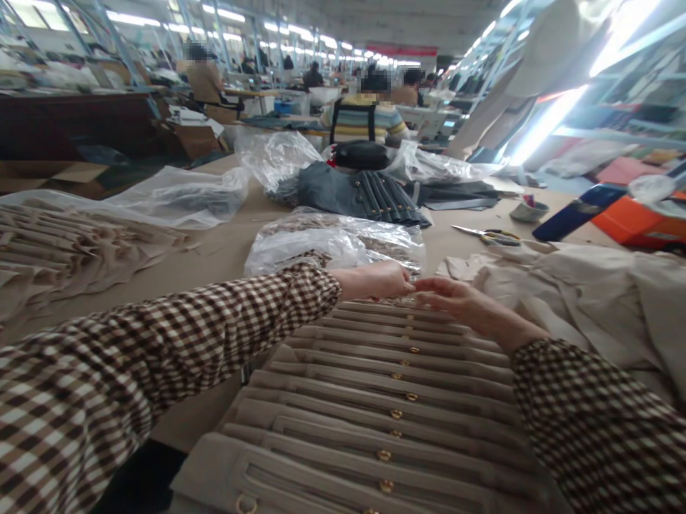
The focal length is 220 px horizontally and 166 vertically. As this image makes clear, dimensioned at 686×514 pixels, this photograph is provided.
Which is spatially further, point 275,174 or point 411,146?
point 411,146

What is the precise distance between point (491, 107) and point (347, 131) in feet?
2.431

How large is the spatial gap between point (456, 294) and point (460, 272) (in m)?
0.205

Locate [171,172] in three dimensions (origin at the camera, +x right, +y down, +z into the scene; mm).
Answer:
(-566, -373, 729)

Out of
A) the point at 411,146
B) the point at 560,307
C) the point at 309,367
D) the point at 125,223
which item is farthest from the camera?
the point at 411,146

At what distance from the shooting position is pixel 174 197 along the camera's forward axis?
0.585m

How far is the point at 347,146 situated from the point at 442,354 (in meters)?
0.862

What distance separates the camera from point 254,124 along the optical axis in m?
1.652

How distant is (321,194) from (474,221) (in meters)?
0.474

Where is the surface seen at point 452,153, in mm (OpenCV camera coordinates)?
(441, -561, 935)

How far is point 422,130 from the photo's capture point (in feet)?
4.983

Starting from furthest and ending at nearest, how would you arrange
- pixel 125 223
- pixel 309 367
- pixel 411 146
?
pixel 411 146
pixel 125 223
pixel 309 367

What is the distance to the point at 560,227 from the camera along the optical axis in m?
0.609

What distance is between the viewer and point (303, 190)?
614 mm

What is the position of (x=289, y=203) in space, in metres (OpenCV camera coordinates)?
(-0.156, -0.206, 0.651)

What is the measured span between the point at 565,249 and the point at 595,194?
311 mm

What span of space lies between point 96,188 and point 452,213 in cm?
289.6

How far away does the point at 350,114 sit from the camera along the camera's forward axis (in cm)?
123.6

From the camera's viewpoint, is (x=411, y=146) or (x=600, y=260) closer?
(x=600, y=260)

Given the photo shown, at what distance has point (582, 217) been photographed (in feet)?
1.871

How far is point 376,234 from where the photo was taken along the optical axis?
490mm

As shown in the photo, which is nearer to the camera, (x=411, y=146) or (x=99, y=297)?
(x=99, y=297)

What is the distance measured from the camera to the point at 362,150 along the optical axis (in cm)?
78.7
